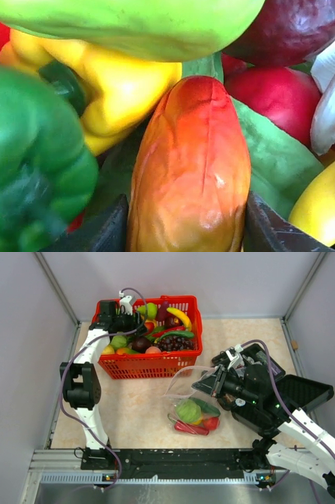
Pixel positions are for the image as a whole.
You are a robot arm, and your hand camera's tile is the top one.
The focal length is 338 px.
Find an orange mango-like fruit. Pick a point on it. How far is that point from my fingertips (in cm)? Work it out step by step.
Where the fingertips would meet: at (187, 200), depth: about 14.9 cm
Orange mango-like fruit: at (187, 142), depth: about 12.7 cm
Ahead = object depth - fingertip depth = 12.7 - 14.9 = -2.2 cm
Right of the fingertips: about 0.0 cm
Down from the fingertips: about -2.5 cm
Total distance = sqrt(ahead^2 + right^2 + down^2) = sqrt((-2.2)^2 + 0.0^2 + (-2.5)^2) = 3.3 cm
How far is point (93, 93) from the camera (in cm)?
13.9
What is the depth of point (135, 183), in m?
0.13
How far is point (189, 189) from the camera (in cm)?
11.7
